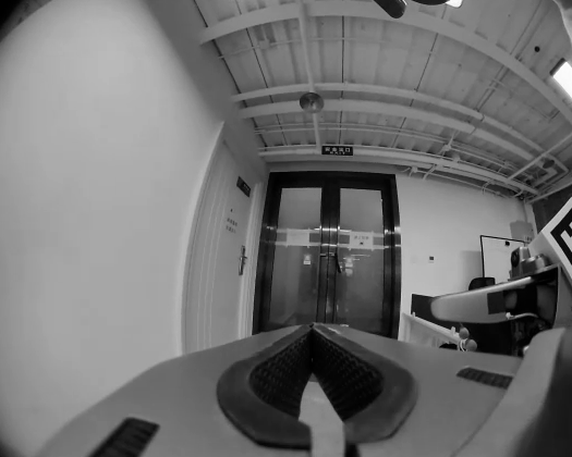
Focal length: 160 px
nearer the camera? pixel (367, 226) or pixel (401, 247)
Pixel (401, 247).
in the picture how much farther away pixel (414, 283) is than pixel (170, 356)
0.84 meters.
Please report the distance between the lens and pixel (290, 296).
2.08 meters.
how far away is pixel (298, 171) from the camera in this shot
2.44 meters.
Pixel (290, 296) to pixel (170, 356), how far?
1.55 meters.
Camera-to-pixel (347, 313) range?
1.82 meters.
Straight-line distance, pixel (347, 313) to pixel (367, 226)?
1.19 meters.
